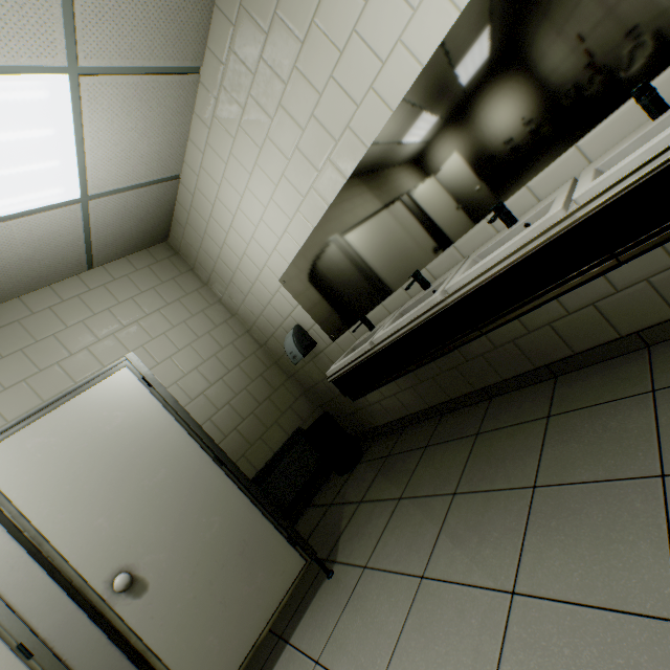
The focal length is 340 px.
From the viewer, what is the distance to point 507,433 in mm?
2084

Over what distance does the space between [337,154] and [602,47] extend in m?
1.39

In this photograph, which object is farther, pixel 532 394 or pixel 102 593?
pixel 532 394

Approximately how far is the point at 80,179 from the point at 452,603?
3.51m

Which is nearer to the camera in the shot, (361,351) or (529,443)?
(529,443)

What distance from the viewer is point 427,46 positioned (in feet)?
5.52

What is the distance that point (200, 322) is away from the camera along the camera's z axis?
3.78 meters

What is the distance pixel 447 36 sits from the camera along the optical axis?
1620 mm

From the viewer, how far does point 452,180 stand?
194cm

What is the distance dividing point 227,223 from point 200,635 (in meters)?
3.06

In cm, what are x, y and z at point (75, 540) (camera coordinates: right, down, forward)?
(-130, 103, 168)

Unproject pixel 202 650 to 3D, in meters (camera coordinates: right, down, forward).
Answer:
(-0.69, 1.65, 1.75)

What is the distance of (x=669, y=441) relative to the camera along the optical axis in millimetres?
1321

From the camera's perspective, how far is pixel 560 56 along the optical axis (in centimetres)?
145

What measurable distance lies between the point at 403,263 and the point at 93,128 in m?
2.30

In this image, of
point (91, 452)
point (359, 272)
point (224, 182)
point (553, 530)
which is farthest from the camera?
point (224, 182)

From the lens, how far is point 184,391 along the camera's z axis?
11.1 feet

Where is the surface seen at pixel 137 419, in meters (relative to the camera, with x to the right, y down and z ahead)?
(-1.20, 0.51, 2.04)

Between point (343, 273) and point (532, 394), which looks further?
point (343, 273)

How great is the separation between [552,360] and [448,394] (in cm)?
85

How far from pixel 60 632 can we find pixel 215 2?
11.8 ft

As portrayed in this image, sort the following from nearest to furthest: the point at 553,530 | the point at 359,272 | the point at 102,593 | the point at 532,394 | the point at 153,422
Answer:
1. the point at 553,530
2. the point at 102,593
3. the point at 153,422
4. the point at 532,394
5. the point at 359,272

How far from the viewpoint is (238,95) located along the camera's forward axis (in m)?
2.44
